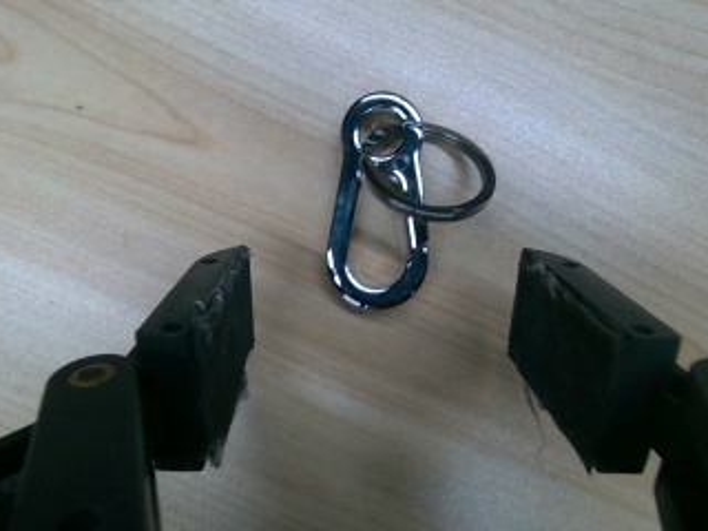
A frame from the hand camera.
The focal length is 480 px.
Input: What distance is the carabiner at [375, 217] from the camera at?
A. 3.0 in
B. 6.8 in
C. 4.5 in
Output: C
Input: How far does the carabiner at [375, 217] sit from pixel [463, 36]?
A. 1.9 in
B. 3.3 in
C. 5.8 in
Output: A
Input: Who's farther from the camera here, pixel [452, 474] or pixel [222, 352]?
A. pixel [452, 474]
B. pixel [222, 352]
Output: A
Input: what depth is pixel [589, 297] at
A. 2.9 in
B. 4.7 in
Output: A
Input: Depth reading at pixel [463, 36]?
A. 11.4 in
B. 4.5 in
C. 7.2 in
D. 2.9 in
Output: B
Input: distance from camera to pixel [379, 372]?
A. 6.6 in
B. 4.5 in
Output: B
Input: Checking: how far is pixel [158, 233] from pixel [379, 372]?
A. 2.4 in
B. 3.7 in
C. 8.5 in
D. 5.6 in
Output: A
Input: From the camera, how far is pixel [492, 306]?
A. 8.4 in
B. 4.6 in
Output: B
